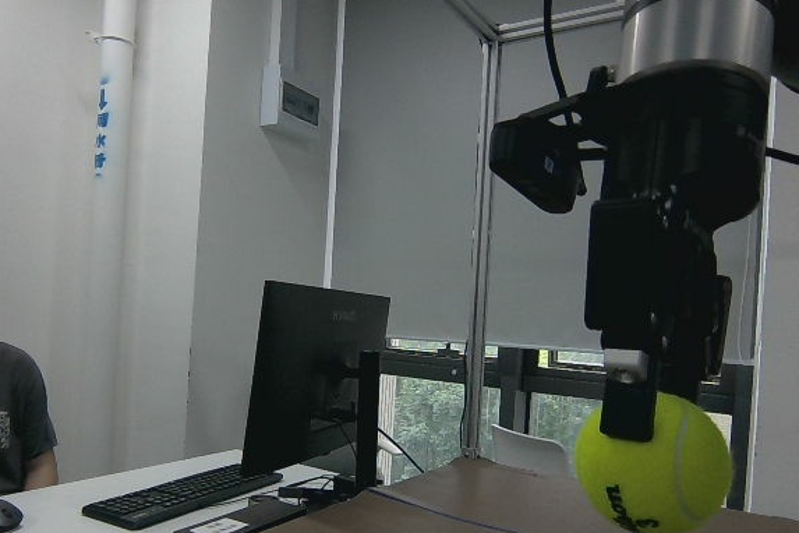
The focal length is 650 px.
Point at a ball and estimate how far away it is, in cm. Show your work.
Position in the image: (664, 484)
Edge pixels: (582, 484), (727, 449)
Size in pixels = √((727 - 582)² + (484 - 449)²) = 149 px
True size ≈ 6.8 cm
Distance from the camera = focal length × true size / size in pixels = 650 × 6.8 / 149 = 29.7 cm
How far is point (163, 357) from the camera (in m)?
2.407
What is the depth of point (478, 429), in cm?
138.3
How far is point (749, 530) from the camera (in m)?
1.014
